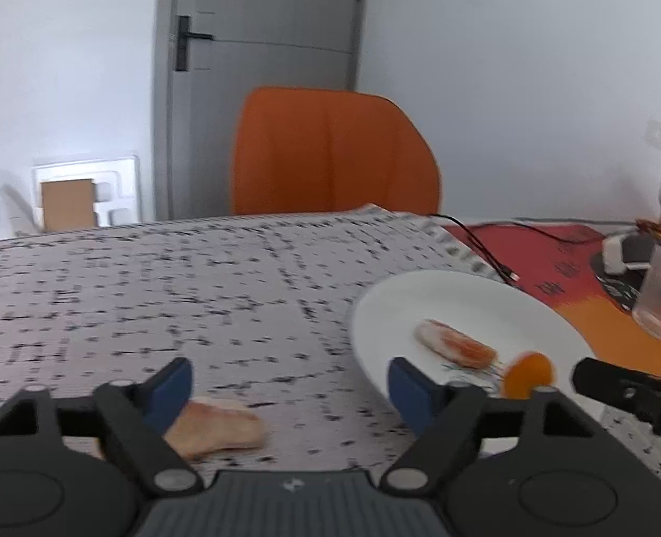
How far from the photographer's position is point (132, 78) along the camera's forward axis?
1.275m

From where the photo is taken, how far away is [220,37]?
1326mm

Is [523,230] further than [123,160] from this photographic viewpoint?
No

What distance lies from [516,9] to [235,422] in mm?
1138

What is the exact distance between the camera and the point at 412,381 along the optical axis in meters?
0.123

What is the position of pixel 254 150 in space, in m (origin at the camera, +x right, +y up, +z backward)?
(-0.127, 0.202, -0.647)

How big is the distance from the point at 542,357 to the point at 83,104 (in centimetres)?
164.3

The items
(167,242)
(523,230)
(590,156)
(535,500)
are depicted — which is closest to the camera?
(535,500)

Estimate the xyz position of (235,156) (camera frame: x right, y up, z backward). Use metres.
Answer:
(-0.157, 0.188, -0.631)

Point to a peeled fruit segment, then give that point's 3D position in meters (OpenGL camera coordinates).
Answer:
[456, 344], at (0.095, -0.057, -0.283)

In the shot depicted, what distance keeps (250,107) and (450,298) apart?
518 mm

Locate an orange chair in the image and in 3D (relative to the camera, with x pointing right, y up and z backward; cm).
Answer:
(333, 155), at (0.9, 23.3, -79.5)

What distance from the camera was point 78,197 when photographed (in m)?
1.338

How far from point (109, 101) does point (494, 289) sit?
5.029ft

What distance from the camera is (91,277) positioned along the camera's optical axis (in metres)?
0.325

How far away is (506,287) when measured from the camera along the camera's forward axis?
33.9 centimetres

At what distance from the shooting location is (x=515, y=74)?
0.884 metres

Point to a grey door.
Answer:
(264, 22)

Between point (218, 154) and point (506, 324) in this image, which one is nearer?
point (506, 324)

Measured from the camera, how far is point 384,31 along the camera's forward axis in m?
1.380
